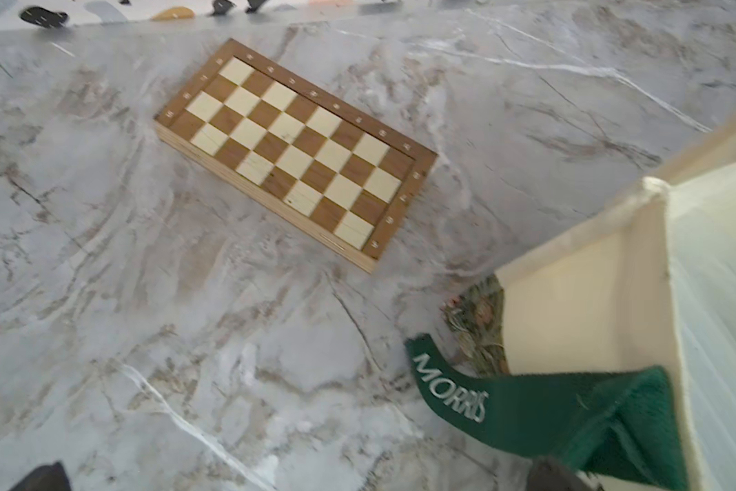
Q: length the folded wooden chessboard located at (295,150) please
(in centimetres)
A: About 23.3 cm, I think.
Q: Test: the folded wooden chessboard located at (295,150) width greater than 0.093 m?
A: Yes
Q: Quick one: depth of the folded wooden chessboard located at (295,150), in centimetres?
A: Depth: 41.5 cm.
